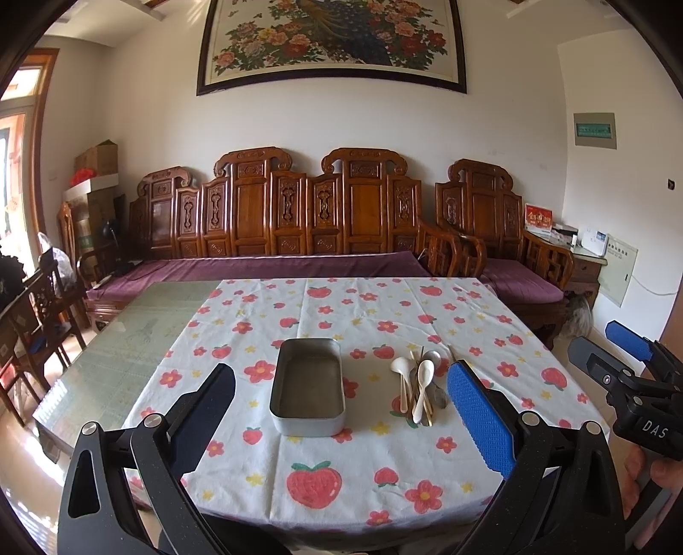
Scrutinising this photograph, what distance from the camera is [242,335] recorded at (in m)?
0.632

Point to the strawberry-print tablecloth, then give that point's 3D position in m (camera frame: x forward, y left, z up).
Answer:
(341, 461), at (0.340, -0.001, -0.261)

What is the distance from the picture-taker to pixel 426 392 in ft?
1.520

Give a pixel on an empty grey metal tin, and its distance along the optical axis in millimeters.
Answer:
(307, 389), 479 millimeters

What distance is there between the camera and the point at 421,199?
1495mm

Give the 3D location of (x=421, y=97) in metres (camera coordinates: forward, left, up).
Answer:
(1.282, -0.511, 1.228)

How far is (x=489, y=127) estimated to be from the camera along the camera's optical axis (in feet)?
4.382

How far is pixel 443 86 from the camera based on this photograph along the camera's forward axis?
1.216 metres

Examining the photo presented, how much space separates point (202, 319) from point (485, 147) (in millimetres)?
1891

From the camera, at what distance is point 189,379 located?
0.473 metres

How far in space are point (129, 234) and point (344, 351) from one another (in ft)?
6.310

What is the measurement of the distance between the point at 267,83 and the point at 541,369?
1931 mm

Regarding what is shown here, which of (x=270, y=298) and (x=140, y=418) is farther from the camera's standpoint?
(x=270, y=298)

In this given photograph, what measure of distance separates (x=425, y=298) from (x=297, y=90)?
56.95 inches

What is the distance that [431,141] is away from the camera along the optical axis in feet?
4.622

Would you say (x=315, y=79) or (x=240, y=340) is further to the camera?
(x=315, y=79)

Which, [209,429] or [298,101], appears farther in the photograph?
[298,101]

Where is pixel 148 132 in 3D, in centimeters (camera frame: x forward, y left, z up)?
(127.8, 142.0, 116.2)

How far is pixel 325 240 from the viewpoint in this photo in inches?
60.83

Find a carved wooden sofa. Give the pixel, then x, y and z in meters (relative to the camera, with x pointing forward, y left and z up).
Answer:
(307, 222), at (1.518, 0.197, 0.406)
